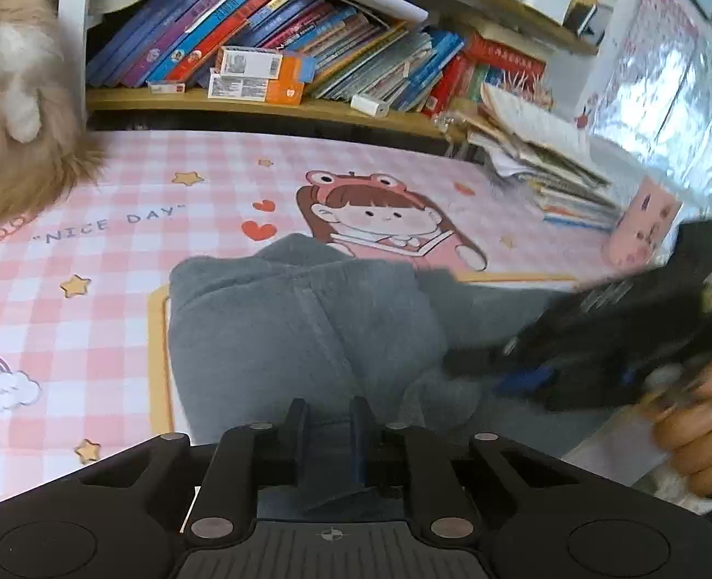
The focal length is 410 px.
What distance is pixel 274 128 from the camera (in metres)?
0.607

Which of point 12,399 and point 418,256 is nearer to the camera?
point 12,399

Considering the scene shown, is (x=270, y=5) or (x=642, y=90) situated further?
(x=642, y=90)

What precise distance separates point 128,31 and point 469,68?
0.611m

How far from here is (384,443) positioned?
9.7cm

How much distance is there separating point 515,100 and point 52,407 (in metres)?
0.810

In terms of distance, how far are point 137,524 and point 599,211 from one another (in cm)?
80.1

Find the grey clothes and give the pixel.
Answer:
[300,325]

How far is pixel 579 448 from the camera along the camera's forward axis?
279mm

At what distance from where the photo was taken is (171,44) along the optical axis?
493 mm

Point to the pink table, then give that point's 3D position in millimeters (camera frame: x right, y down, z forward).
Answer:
[32,314], at (-232, 16, 226)

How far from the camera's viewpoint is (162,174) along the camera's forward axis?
1.341ft

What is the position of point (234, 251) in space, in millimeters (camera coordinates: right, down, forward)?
(-105, -33, 343)

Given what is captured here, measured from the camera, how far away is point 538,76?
742mm

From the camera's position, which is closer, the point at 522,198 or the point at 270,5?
the point at 270,5

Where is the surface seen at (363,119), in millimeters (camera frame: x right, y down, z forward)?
(15, -278, 631)

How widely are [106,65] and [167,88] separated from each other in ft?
0.373

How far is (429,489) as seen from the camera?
0.229 ft

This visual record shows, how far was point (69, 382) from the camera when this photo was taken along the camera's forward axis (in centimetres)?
20.3
